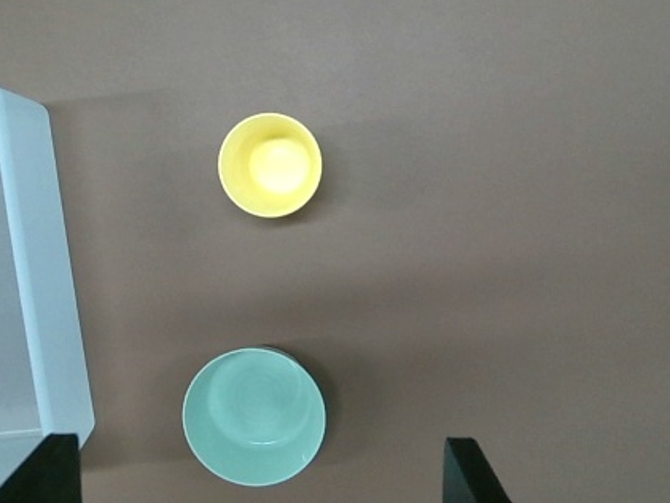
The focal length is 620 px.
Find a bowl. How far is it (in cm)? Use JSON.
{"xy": [253, 419], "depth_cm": 55.8}
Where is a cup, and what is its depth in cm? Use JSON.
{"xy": [269, 163], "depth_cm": 53.5}
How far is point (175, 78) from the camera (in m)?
0.534
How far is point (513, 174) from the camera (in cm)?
52.8
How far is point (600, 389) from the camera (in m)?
0.542
